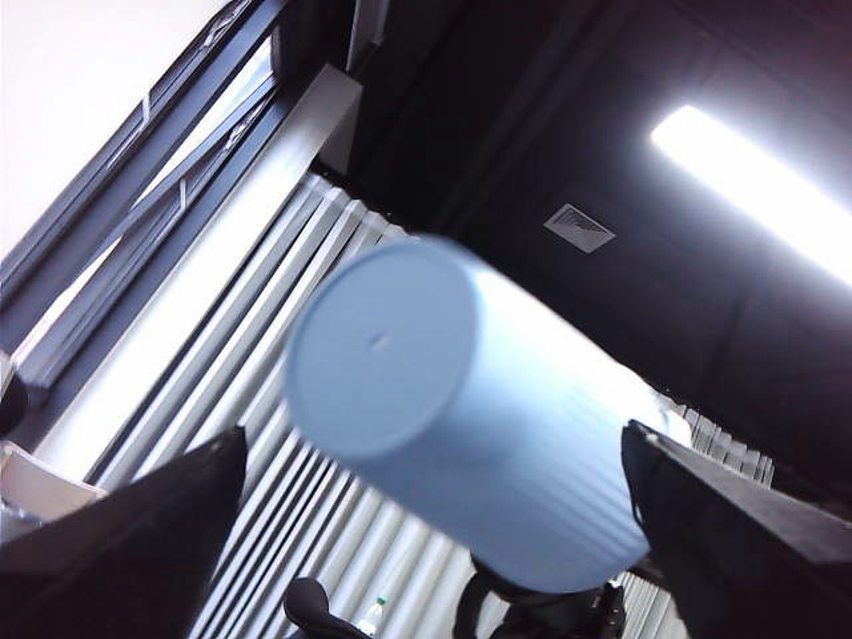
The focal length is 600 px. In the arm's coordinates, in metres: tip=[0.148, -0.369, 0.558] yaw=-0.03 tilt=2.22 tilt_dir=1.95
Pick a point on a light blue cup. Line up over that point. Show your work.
Light blue cup: pixel (465, 413)
Going straight down, the gripper lands at: (435, 442)
Offset right in the picture ≈ 0.003 m
Offset up in the picture ≈ 0.007 m
Picture right, in the arm's axes = (cos(yaw), sin(yaw)) = (cos(-0.03), sin(-0.03)) = (1.000, -0.030)
Picture up, in the arm's axes = (-sin(yaw), cos(yaw)) = (0.030, 1.000)
Move = offset right * picture right + offset up * picture up = 0.003 * (1.000, -0.030) + 0.007 * (0.030, 1.000) = (0.003, 0.007) m
Target = tip + move = (0.148, -0.369) + (0.003, 0.007) = (0.151, -0.362) m
Length of the move = sqrt(0.003^2 + 0.007^2) = 0.008 m
Lined up before moving (within 0.02 m)? 0.008 < 0.02, so yes
